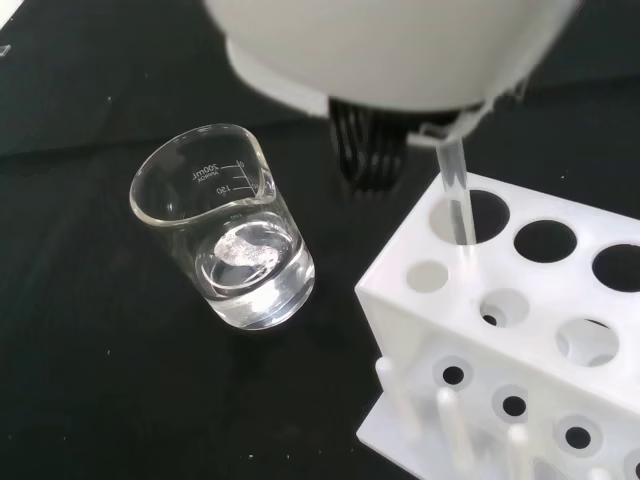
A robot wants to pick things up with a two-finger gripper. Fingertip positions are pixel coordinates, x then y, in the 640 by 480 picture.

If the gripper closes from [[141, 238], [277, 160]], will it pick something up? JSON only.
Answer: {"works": true}

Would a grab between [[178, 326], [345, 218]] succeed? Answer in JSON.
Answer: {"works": false, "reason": "slips"}

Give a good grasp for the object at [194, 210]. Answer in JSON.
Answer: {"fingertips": [[139, 257], [293, 168]]}

